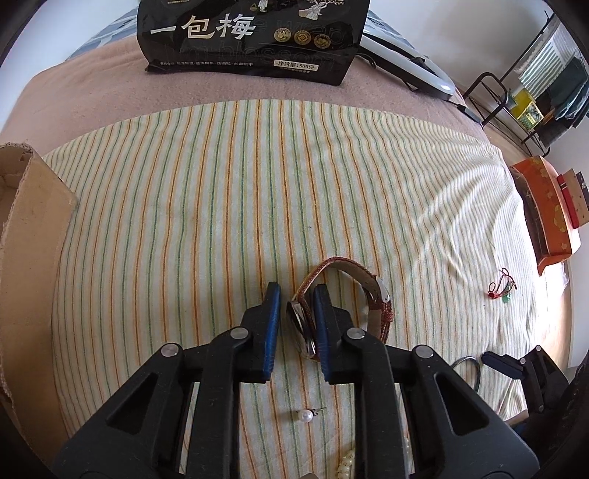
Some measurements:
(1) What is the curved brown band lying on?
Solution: The striped cloth
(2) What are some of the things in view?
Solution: Striped cloth, curved brown band, cardboard box, black packet, pearl-like bead, red string piece, robot gripper
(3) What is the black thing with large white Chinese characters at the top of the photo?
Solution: It is a black packet with printed writing on it.
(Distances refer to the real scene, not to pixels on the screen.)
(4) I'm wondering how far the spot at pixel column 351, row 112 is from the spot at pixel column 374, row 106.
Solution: 50 millimeters
